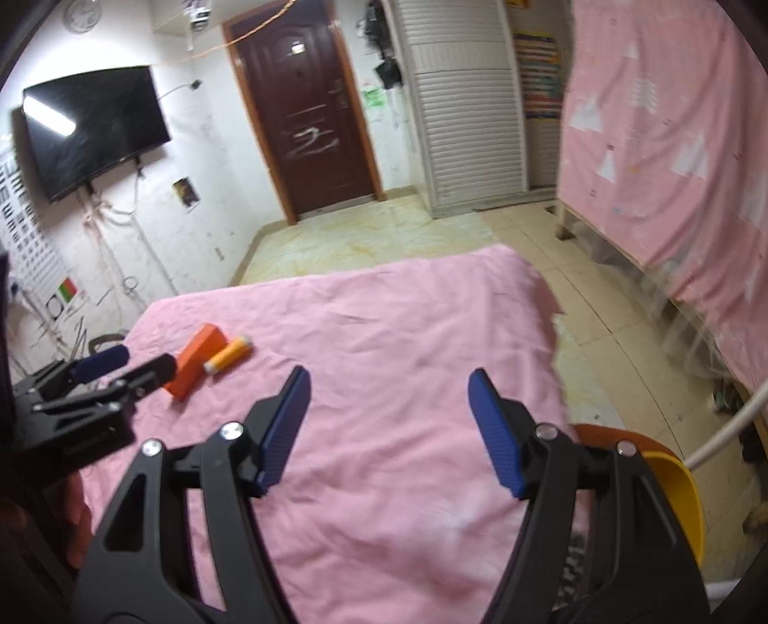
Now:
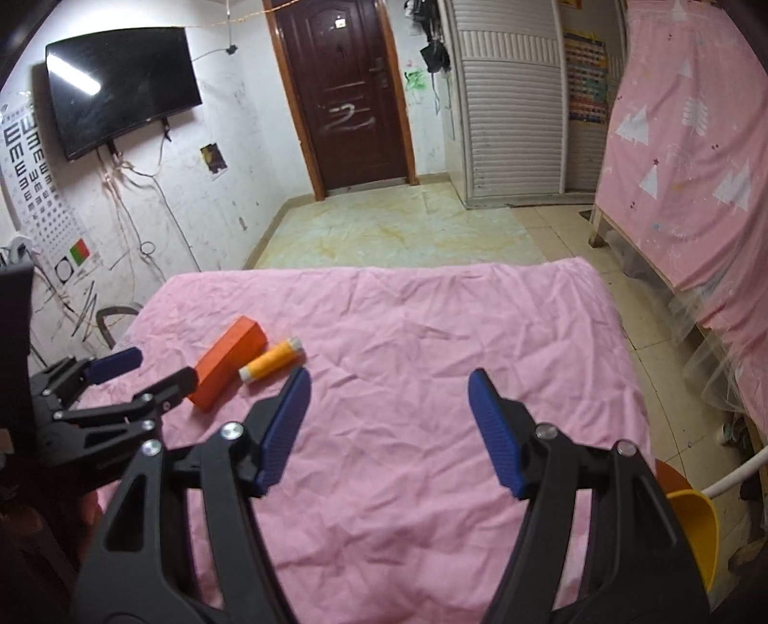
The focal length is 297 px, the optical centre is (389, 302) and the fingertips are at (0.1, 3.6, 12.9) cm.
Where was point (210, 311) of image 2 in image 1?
[184, 325]
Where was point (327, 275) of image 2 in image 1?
[275, 285]
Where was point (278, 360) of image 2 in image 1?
[233, 353]
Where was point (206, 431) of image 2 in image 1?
[180, 418]
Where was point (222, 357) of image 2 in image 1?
[192, 355]
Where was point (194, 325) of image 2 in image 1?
[172, 338]
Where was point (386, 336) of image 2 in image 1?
[315, 326]
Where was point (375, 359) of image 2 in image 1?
[307, 344]
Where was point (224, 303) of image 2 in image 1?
[195, 317]
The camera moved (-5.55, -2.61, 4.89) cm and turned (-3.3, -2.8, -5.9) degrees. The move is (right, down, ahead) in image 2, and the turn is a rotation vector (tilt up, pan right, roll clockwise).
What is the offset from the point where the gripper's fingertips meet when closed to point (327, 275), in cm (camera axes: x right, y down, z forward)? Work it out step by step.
Match in image 1: (275, 285)
Lens distortion: too large to triangulate
Depth ≈ 30.1 cm
Right of the camera = (x − centre x) × depth ÷ focal length = (327 − 389) × 30.1 ÷ 297 = -6.3 cm
Down from the camera = (y − centre y) × depth ÷ focal length = (275 − 302) × 30.1 ÷ 297 = -2.7 cm
From the fingertips = (right, down, depth) − fingertips = (-6.3, -2.7, 30.1) − (0.1, 3.6, 12.9) = (-6.4, -6.3, 17.2) cm
Would the fingertips close on that exact spot? no
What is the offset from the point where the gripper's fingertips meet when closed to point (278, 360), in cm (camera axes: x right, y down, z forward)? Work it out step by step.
Match in image 1: (233, 353)
Lens distortion: significant, but it mostly cancels in the depth
With the camera's turn undone = (233, 353) rotated by (3.3, 2.8, 5.9) degrees = (249, 320)
Shift in y = 320 − 360 = -40 px
Pixels from centre = 320 − 302 = 18 px
Depth = (focal length × move down − pixels from centre × move ahead) ÷ shift = (297 × (-2.61) − 18 × 4.89) ÷ (-40) = (-775.17 − 88.02) ÷ (-40) = -863.19 ÷ (-40) = 21.6 cm
Right of the camera ≈ -8.6 cm
Down from the camera ≈ 4.5 cm
From the fingertips = (right, down, depth) − fingertips = (-8.6, 4.5, 21.6) − (0.1, 3.6, 12.9) = (-8.7, 0.9, 8.7) cm
Would the fingertips close on that exact spot? no
